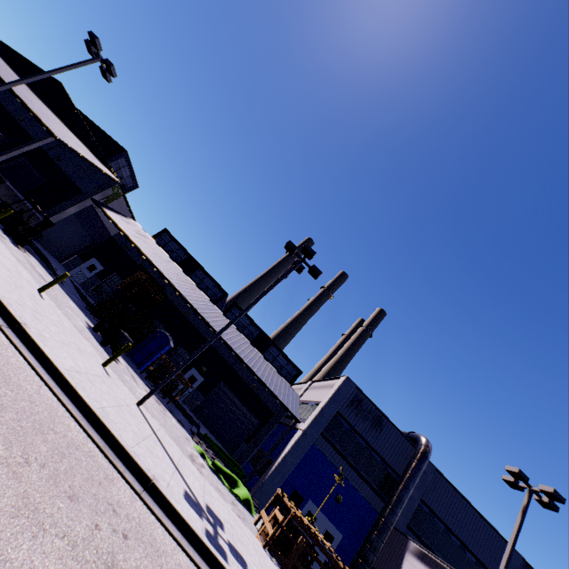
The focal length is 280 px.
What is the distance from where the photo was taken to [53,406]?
5.95 m

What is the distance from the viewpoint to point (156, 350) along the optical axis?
67.6ft

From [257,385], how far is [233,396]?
2359 millimetres

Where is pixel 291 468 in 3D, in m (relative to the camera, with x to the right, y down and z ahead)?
(0.43, 11.82, 18.23)

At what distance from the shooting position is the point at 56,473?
441cm

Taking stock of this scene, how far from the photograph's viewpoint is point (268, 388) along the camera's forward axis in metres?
21.0

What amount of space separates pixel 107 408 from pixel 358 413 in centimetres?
1764

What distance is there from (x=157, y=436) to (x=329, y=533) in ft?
48.5

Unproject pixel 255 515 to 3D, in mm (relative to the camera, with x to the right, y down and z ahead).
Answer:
(-1577, 12595, 15531)

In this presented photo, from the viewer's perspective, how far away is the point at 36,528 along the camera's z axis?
3.36 meters

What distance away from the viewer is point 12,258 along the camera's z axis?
12.0 m

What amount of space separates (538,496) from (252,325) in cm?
2467

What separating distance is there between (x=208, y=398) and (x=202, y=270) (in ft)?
46.0

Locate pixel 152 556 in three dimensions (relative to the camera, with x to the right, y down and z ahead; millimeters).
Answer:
(-2271, 4673, 4895)

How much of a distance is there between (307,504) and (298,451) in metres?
3.10

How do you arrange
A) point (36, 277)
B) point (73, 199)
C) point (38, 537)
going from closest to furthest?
1. point (38, 537)
2. point (36, 277)
3. point (73, 199)

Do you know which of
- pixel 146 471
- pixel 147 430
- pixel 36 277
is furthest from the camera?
pixel 36 277

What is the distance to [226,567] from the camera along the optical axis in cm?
631

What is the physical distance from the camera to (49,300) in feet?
38.9

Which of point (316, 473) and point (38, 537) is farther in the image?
point (316, 473)

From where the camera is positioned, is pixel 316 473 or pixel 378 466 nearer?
pixel 316 473

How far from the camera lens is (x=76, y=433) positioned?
5.89m

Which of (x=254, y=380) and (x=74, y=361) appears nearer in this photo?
(x=74, y=361)
